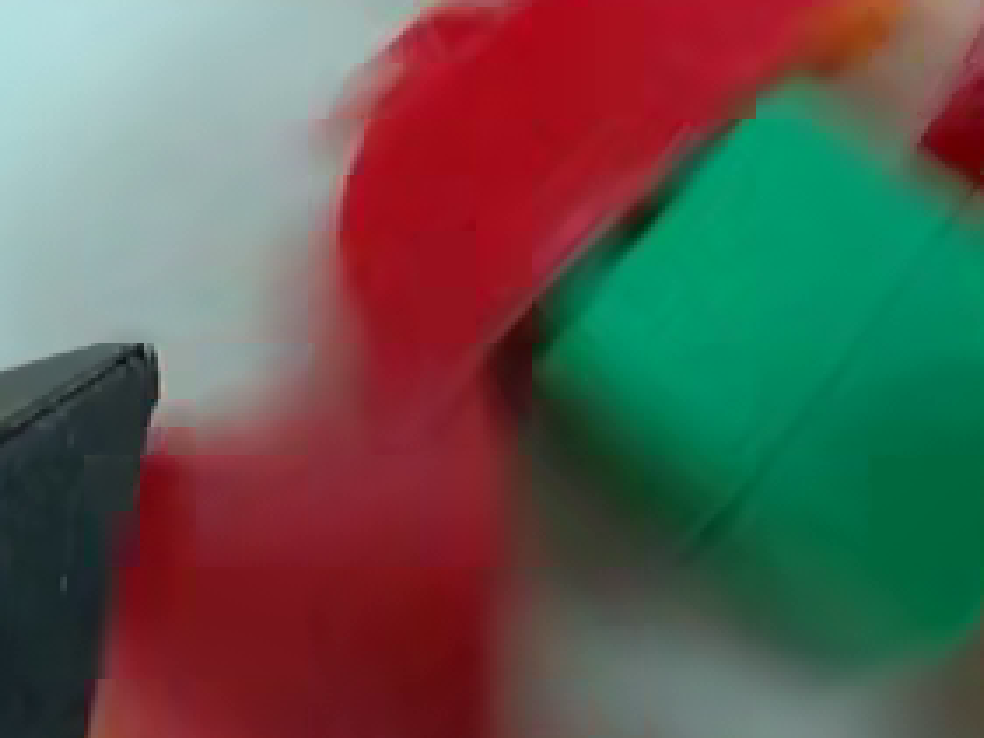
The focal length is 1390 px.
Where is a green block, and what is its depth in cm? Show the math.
Location: (831, 358)
Edge pixels: (702, 560), (955, 182)
Apparent size = √((955 - 702)² + (560 - 182)²) = 455 px
Physical size ≈ 3.9 cm
Depth = focal length · physical size / apparent size = 1390 · 3.9 / 455 = 11.9 cm
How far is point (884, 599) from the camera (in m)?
0.101
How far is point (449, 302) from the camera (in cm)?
10.8
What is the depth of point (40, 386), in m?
0.088
